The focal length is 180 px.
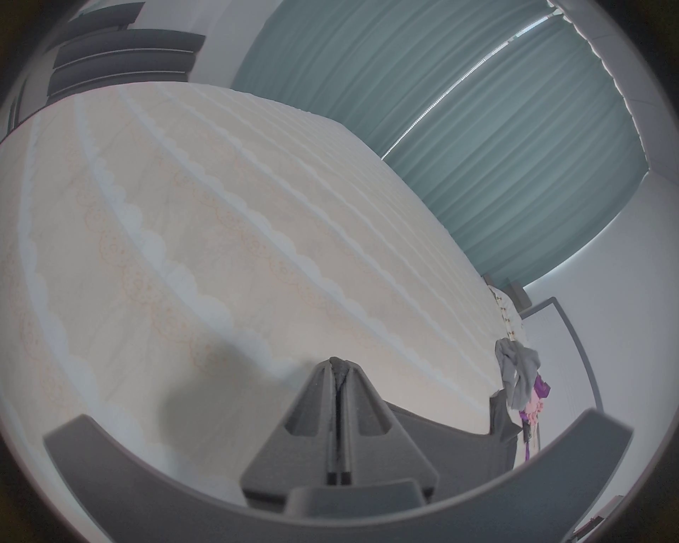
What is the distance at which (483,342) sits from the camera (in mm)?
389

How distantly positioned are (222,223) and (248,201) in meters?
0.040

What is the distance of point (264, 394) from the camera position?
0.086 meters

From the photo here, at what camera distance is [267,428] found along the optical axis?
0.075m

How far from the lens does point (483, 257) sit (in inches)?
52.81

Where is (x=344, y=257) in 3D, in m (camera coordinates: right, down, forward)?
(0.006, -0.015, 0.195)

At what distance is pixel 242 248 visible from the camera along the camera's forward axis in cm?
12.5

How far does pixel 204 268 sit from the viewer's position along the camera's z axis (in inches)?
3.92

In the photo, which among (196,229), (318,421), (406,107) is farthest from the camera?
(406,107)

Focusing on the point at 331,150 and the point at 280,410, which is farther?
the point at 331,150

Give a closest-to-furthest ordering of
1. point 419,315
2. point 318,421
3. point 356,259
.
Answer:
1. point 318,421
2. point 356,259
3. point 419,315

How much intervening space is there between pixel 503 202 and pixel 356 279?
158.2 centimetres

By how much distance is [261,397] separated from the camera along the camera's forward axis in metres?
0.084

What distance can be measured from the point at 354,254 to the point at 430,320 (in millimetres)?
151

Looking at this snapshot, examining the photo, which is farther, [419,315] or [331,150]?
[331,150]

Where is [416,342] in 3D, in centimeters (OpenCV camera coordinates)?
(9.1, 8.3, 19.9)

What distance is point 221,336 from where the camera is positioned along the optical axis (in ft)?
0.290

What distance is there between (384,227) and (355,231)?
97mm

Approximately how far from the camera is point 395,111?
991 mm

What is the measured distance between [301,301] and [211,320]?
63 mm

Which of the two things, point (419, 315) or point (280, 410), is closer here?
point (280, 410)

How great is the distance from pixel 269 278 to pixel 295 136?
0.345 meters

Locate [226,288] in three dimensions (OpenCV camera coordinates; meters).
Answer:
(-0.070, 0.011, 0.103)
